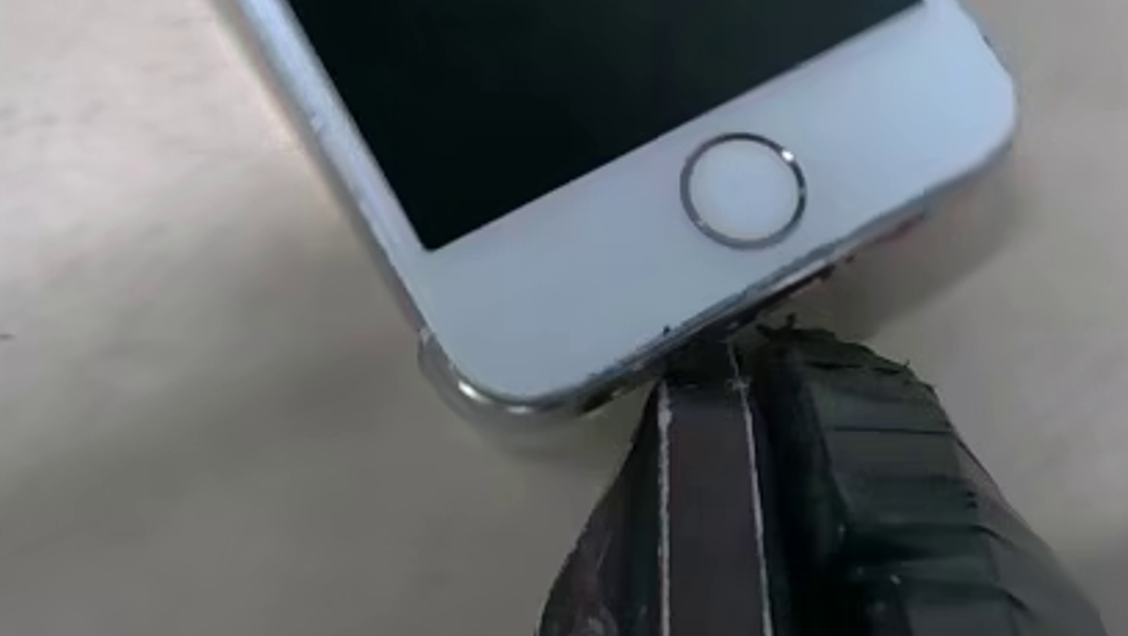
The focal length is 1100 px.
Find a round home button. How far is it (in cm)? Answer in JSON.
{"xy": [747, 189], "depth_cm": 9.3}
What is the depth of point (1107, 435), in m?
0.10
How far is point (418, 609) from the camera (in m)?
0.09
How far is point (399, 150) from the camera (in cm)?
9.2
